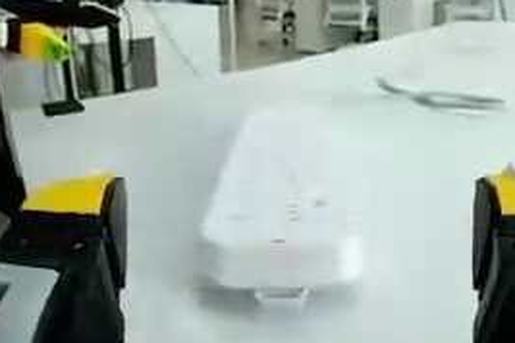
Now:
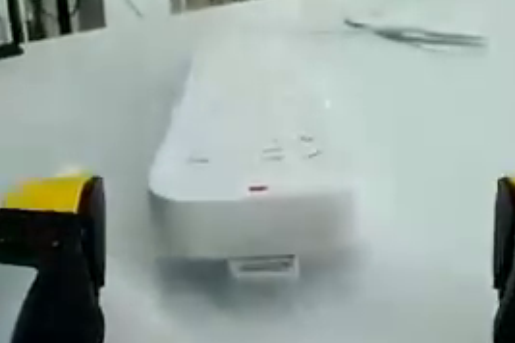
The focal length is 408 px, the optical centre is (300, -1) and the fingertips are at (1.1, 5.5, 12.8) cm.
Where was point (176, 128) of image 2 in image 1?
[222, 189]
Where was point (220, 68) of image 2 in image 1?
[262, 131]
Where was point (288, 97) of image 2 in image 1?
[319, 162]
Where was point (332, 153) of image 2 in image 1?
[352, 214]
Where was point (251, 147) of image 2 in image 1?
[284, 207]
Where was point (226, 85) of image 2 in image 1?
[264, 155]
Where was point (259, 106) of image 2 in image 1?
[289, 175]
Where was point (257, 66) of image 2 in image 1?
[295, 130]
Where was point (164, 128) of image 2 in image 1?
[212, 188]
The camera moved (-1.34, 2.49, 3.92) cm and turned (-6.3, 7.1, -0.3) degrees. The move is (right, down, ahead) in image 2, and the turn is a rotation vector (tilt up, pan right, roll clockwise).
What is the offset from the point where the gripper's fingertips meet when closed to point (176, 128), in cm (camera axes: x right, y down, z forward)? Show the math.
Match in image 1: (222, 189)
Lens distortion: too large to triangulate
Estimated depth ≈ 15.3 cm
Right of the camera ≈ -5.0 cm
Down from the camera ≈ 5.2 cm
Offset = (right, down, depth) − fingertips = (-5.0, 5.2, 15.3) − (1.1, 5.5, 12.8) = (-6.1, -0.3, 2.5) cm
Between the fingers? no
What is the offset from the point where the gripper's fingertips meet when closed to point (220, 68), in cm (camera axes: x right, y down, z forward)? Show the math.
Match in image 1: (262, 131)
Lens distortion: too large to triangulate
Estimated depth ≈ 23.4 cm
Right of the camera ≈ -4.7 cm
Down from the camera ≈ 4.1 cm
Offset = (right, down, depth) − fingertips = (-4.7, 4.1, 23.4) − (1.1, 5.5, 12.8) = (-5.8, -1.4, 10.6) cm
Between the fingers? no
